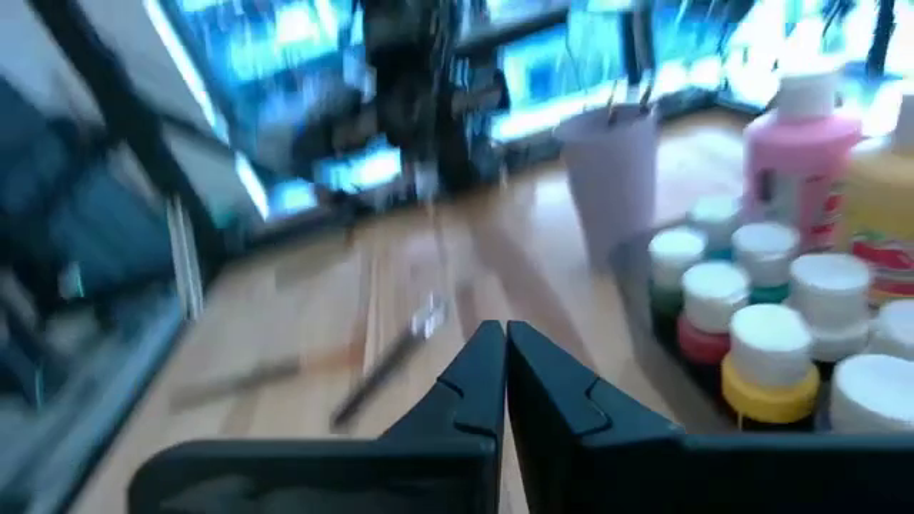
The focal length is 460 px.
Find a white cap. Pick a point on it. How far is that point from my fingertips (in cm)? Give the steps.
Where the fingertips would meet: at (511, 335), depth ≈ 10.9 cm
White cap: at (716, 280), depth ≈ 20.5 cm
Ahead = object depth - fingertip depth = 20.5 - 10.9 = 9.6 cm
Right of the fingertips ≈ 10.1 cm
Down from the fingertips ≈ -0.8 cm
Total distance = √(ahead² + right² + down²) = √(9.6² + 10.1² + (-0.8)²) = 14.0 cm
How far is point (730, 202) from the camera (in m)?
0.256
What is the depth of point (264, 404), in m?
0.386
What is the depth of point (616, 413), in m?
0.062
